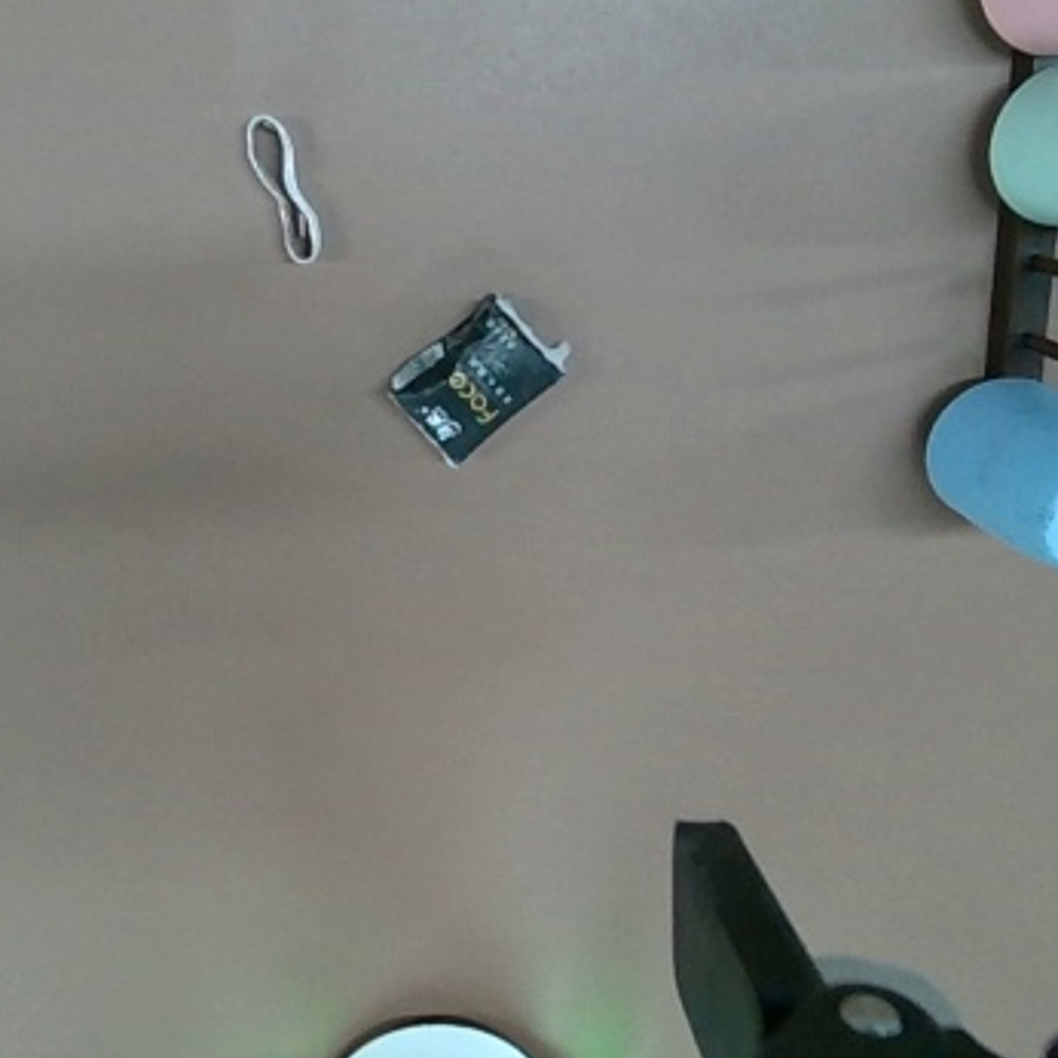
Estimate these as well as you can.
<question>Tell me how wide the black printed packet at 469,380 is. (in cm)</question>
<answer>5.4</answer>
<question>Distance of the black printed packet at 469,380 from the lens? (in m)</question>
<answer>0.607</answer>
